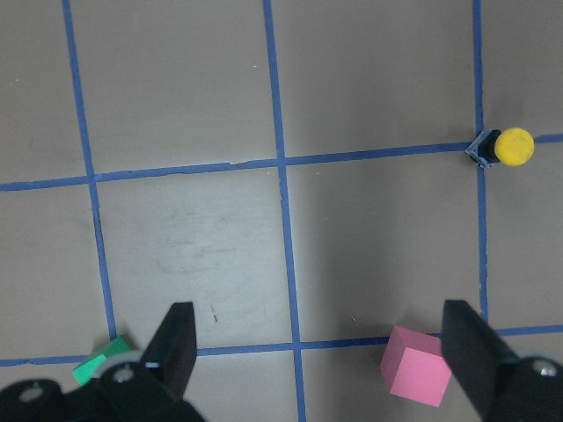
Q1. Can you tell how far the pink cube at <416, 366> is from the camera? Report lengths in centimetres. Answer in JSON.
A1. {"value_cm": 46.9}

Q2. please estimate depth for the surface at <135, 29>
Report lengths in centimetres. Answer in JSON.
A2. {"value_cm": 48.6}

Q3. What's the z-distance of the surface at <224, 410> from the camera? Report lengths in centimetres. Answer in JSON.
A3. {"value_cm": 55.0}

